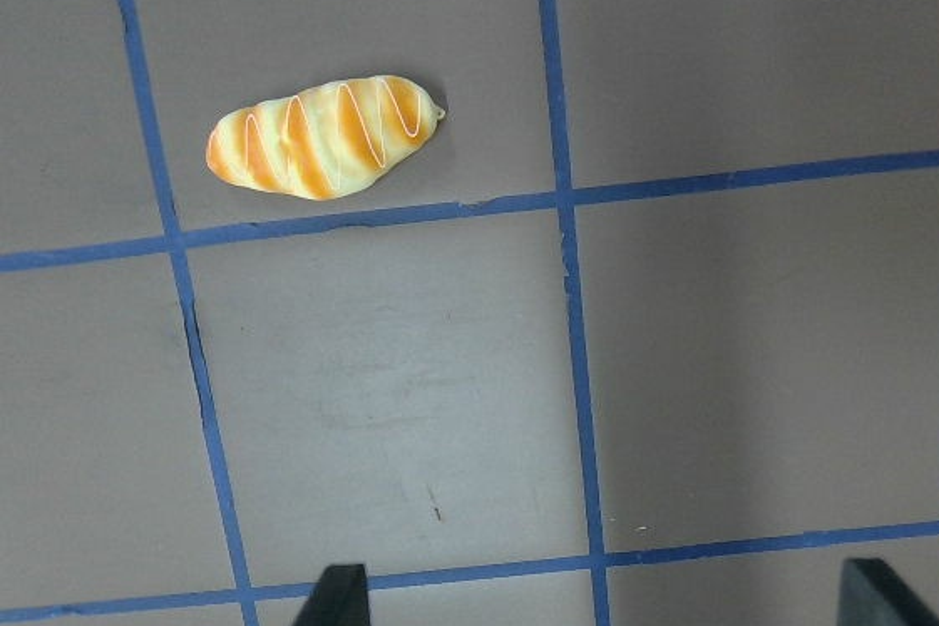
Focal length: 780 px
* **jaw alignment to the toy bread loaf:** left: 142mm and up: 114mm
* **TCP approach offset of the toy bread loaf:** 295mm
